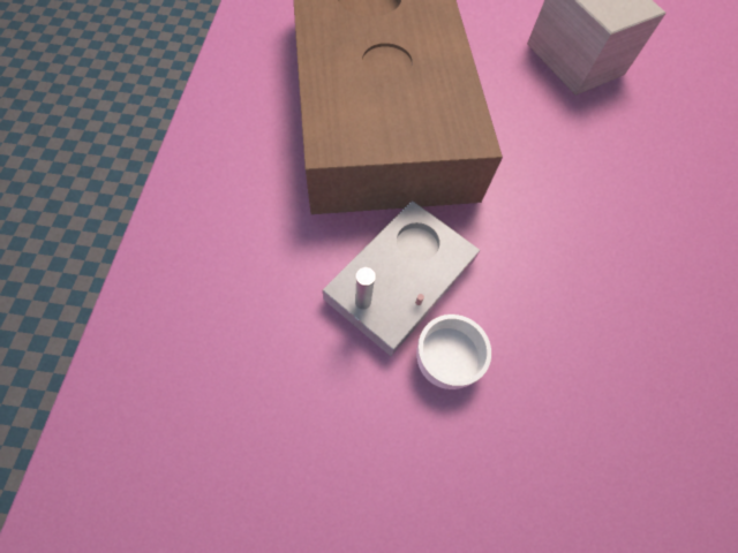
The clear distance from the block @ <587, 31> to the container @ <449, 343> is 252 millimeters.
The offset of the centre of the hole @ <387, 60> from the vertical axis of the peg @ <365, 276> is 180 millimeters.
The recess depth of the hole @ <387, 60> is 3 millimeters.
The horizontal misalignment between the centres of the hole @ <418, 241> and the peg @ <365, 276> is 60 millimeters.
